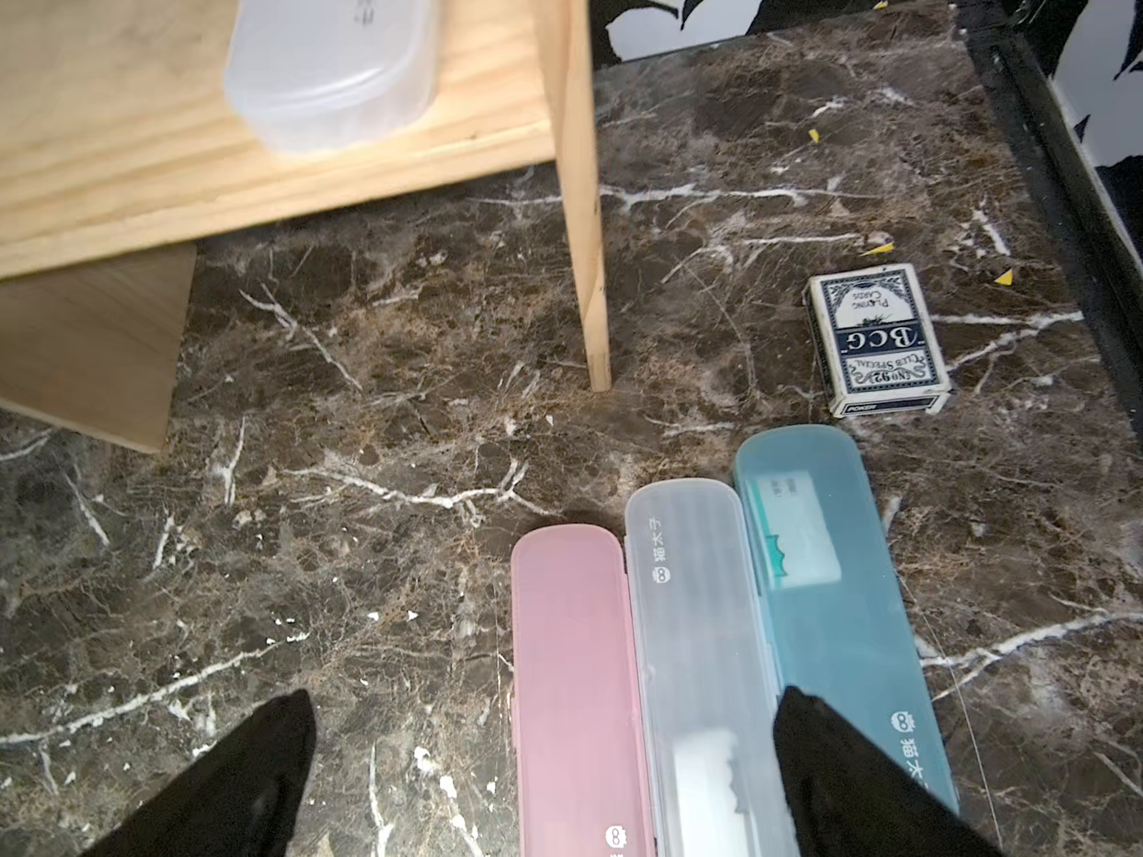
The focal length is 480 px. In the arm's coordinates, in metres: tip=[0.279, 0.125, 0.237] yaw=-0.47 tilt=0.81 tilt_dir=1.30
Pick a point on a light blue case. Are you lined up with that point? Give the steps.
Light blue case: at (837, 623)
Where the gripper would land if it went straight down: (612, 649)
Gap right in the image ~ 0.131 m
Gap up in the image ~ 0.016 m
Image right, in the arm's axes = (cos(yaw), sin(yaw)) = (cos(-0.47), sin(-0.47)) = (0.892, -0.453)
Image up, in the arm's axes = (-sin(yaw), cos(yaw)) = (0.453, 0.892)
Move = gap right * image right + gap up * image up = 0.131 * (0.892, -0.453) + 0.016 * (0.453, 0.892) = (0.124, -0.045) m
New position = tip + move = (0.279, 0.125) + (0.124, -0.045) = (0.403, 0.080) m
Distance to move = sqrt(0.124**2 + (-0.045)**2) = 0.132 m
Lined up (within 0.02 m)? 0.132 >= 0.02, so no
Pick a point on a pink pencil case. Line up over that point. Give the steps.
Pink pencil case: at (575, 706)
Where the gripper would land if it went straight down: (612, 649)
Gap right in the image ~ -0.024 m
Gap up in the image ~ -0.031 m
Image right, in the arm's axes = (cos(yaw), sin(yaw)) = (cos(-0.47), sin(-0.47)) = (0.892, -0.453)
Image up, in the arm's axes = (-sin(yaw), cos(yaw)) = (0.453, 0.892)
Move = gap right * image right + gap up * image up = -0.024 * (0.892, -0.453) + (-0.031) * (0.453, 0.892) = (-0.035, -0.017) m
New position = tip + move = (0.279, 0.125) + (-0.035, -0.017) = (0.244, 0.108) m
Distance to move = sqrt((-0.035)**2 + (-0.017)**2) = 0.039 m
Lined up before moving (within 0.02 m)? 0.039 >= 0.02, so no
